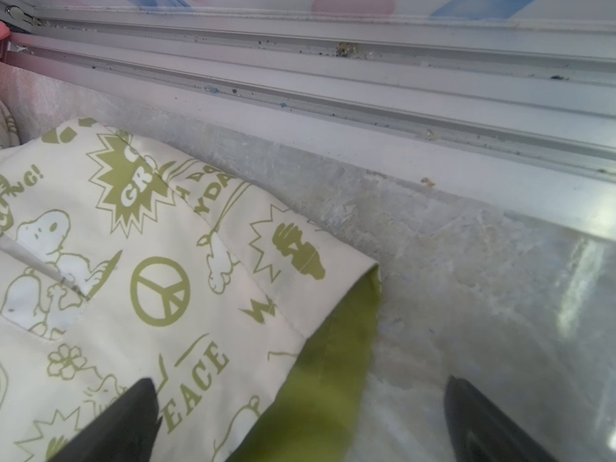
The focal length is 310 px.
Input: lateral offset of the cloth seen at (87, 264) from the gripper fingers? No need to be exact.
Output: left 0.10 meters
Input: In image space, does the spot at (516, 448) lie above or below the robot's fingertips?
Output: below
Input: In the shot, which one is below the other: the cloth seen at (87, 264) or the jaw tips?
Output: the jaw tips
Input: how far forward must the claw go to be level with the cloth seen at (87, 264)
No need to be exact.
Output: around 0.07 meters
